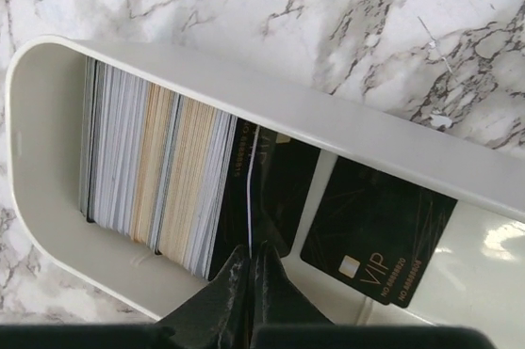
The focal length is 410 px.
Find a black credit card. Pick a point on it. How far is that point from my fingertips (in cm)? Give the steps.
Where the fingertips would meet: pixel (256, 254), depth ≈ 14.9 cm
Black credit card: pixel (382, 218), depth ≈ 19.8 cm
Ahead = object depth − fingertip depth = 19.8 − 14.9 = 4.9 cm
Right of the fingertips ≈ 5.9 cm
Down from the fingertips ≈ -1.1 cm
Distance = √(ahead² + right² + down²) = √(4.9² + 5.9² + (-1.1)²) = 7.7 cm
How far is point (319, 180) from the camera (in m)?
0.205
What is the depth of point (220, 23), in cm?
20.6
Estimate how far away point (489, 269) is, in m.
0.189
